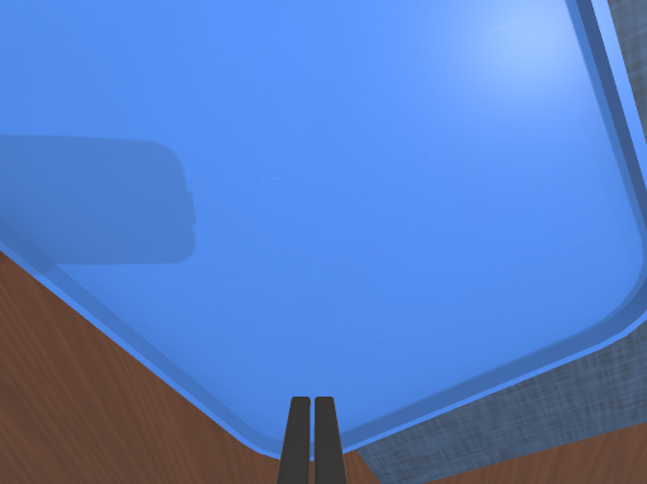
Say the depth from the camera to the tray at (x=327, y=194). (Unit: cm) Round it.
18 cm
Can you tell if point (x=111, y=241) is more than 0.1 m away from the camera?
yes
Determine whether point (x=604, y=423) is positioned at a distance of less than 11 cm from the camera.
no
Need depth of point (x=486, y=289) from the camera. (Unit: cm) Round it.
20 cm
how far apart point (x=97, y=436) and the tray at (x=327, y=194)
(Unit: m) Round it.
0.22 m
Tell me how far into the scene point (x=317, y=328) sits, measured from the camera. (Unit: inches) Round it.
8 in
